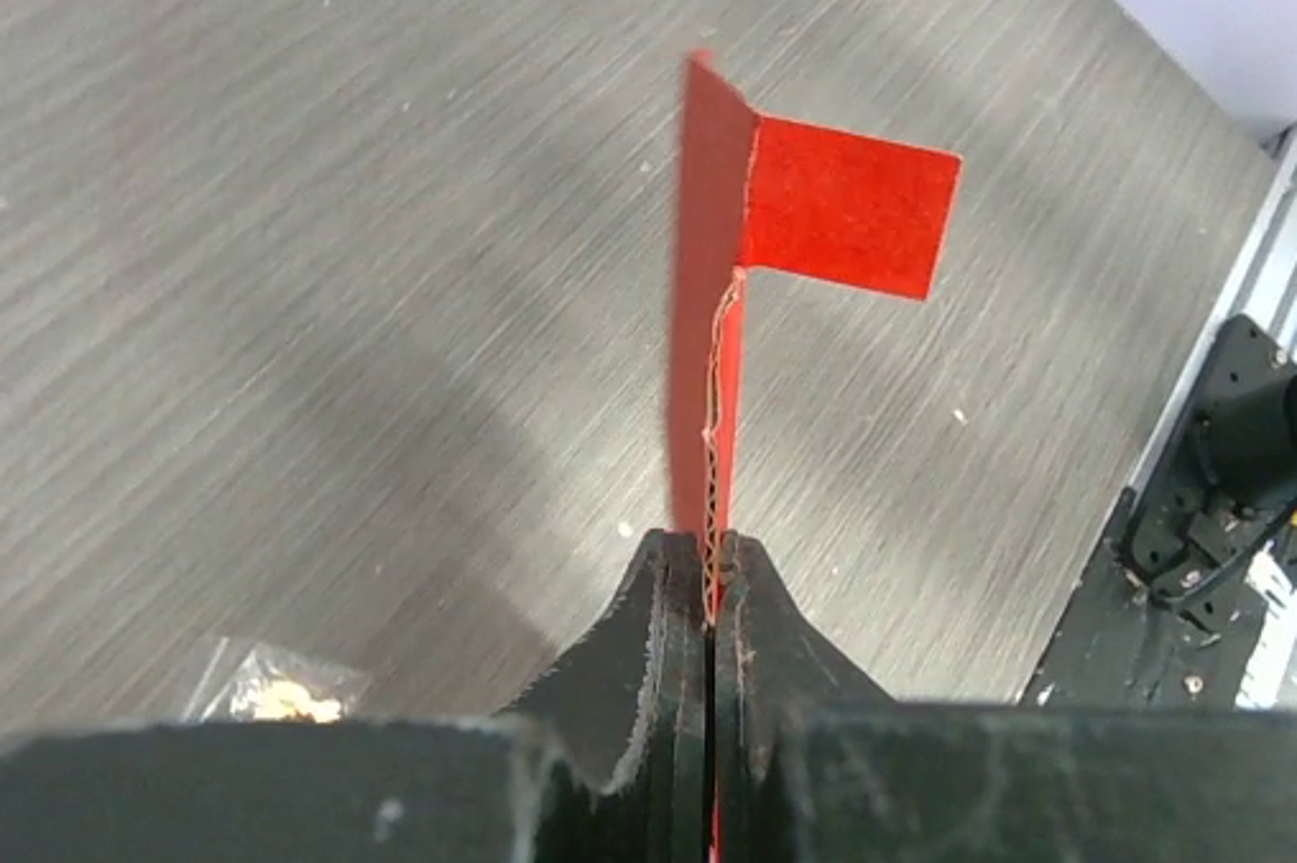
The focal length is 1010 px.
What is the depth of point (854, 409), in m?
0.472
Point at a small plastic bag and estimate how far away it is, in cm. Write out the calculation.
Pixel: (251, 680)
Endpoints: (200, 680), (368, 680)
Span in pixels = 368 − 200 = 168 px
Real span ≈ 5.3 cm
Depth = focal length × real span ÷ span in pixels = 1010 × 5.3 ÷ 168 = 31.9 cm
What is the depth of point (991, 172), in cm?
56.2
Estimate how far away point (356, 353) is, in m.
0.385
